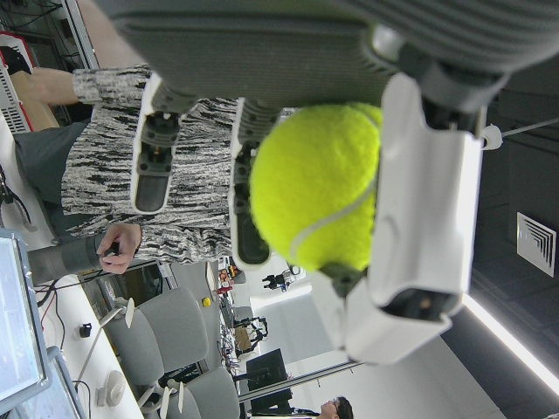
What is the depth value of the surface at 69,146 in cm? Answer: 109.6 centimetres
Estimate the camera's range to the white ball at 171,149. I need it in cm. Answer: This image doesn't seem to have a white ball in it.
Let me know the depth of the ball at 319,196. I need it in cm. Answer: 10.3 centimetres
